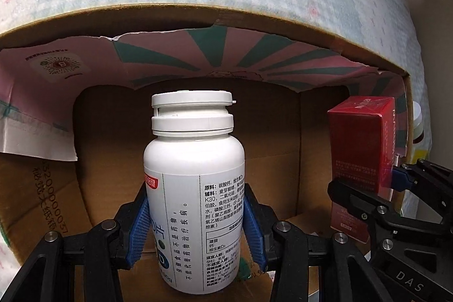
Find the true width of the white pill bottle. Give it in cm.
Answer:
4.3cm
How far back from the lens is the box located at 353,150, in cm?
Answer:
10.1cm
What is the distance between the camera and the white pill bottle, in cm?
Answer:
7.4cm
